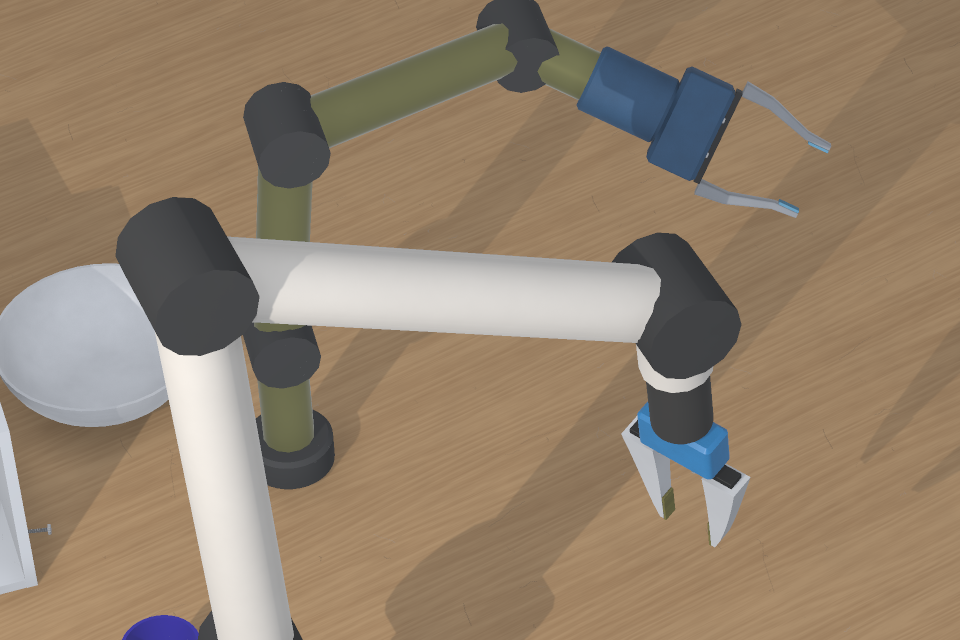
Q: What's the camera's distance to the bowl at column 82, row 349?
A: Close to 3.01 metres.
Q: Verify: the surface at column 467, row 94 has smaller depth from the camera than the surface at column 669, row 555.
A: No
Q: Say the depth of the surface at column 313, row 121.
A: Maybe 2.62 metres.
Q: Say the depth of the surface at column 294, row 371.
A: Looks like 2.78 metres.
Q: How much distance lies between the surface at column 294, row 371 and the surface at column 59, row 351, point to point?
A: Estimated: 0.32 metres.
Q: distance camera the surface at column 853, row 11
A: 3.35 metres, roughly.
